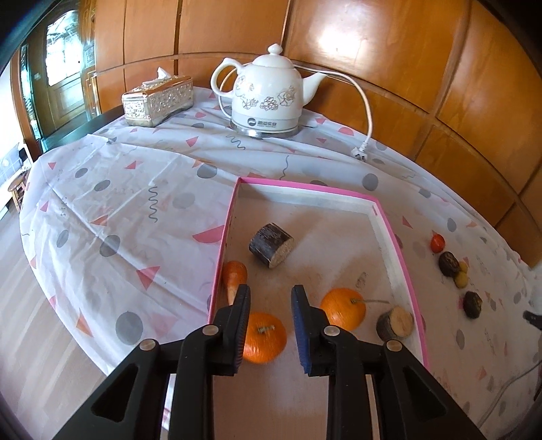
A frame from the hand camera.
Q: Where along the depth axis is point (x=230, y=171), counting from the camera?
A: Around 29.0 cm.
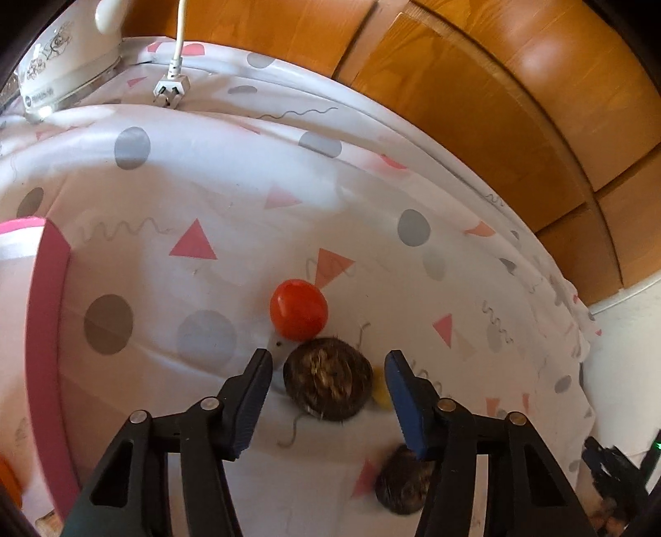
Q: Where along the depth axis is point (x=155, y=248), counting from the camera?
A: Around 11.5 cm.
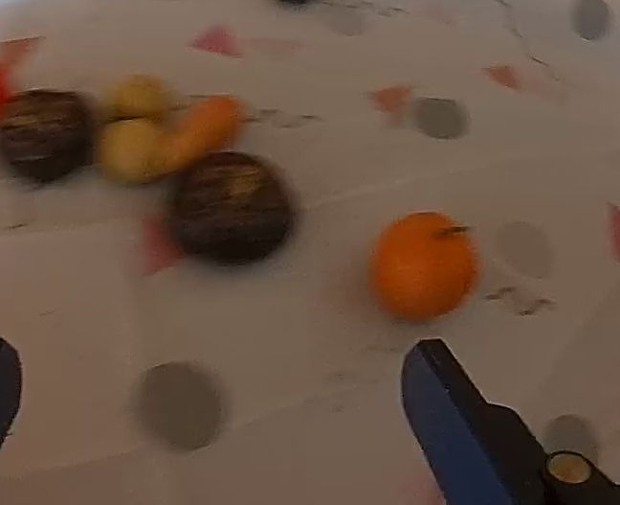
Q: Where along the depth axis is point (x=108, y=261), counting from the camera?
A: Around 20.9 cm.
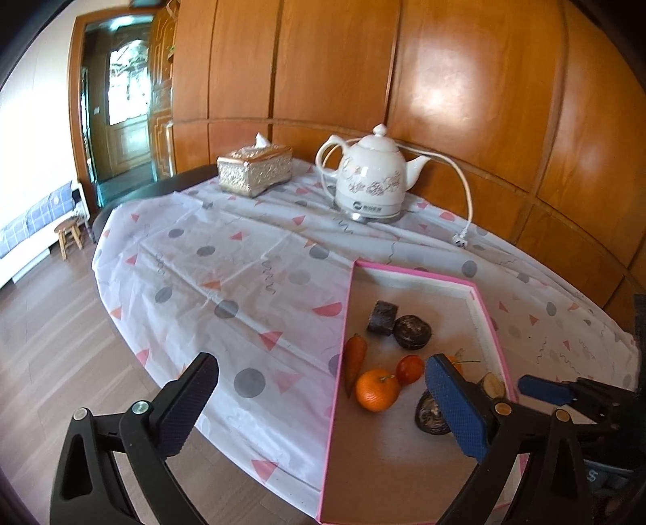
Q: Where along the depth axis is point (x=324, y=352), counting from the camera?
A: Around 25.3 cm.
